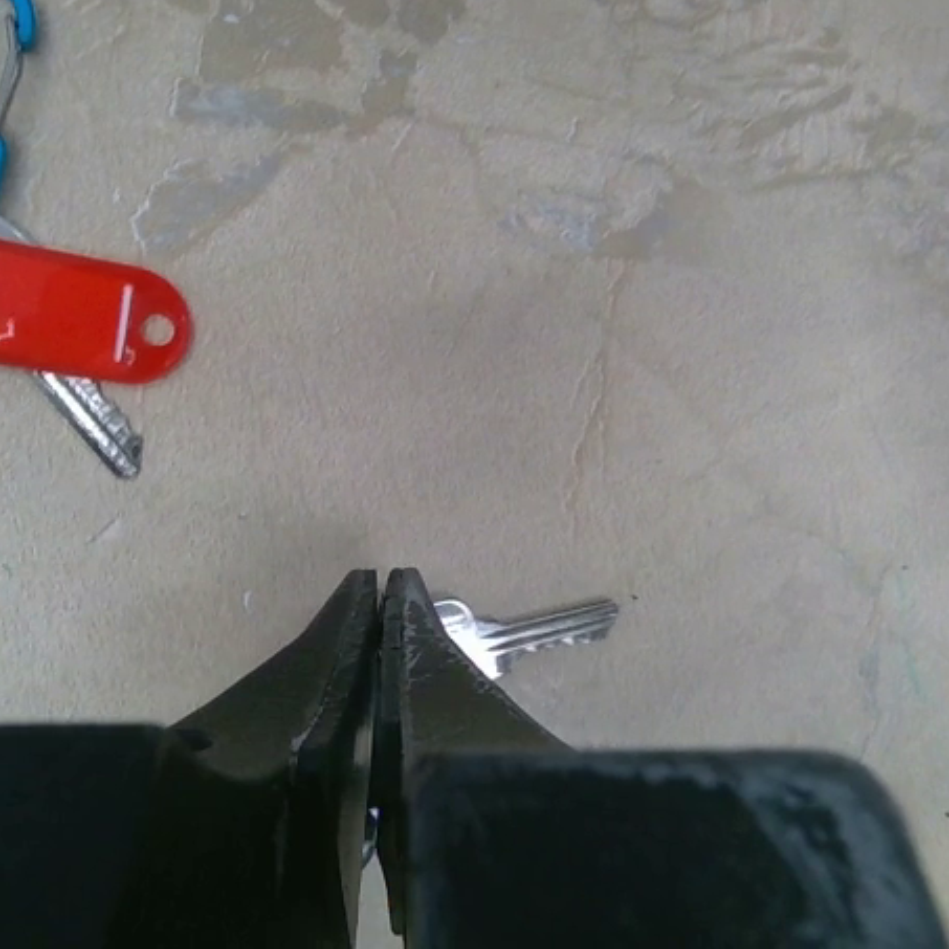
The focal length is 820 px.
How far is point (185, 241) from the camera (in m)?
0.15
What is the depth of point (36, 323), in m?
0.14
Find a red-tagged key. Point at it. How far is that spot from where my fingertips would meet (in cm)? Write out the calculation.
Where the fingertips would meet: pixel (382, 590), depth ≈ 14.8 cm
Red-tagged key: pixel (9, 304), depth ≈ 14.0 cm
Forward = object depth - fingertip depth = 14.0 - 14.8 = -0.8 cm
Right of the fingertips ≈ -6.4 cm
Down from the fingertips ≈ -5.1 cm
Total distance = sqrt(forward^2 + right^2 + down^2) = sqrt((-0.8)^2 + (-6.4)^2 + (-5.1)^2) = 8.2 cm
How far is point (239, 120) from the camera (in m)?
0.16
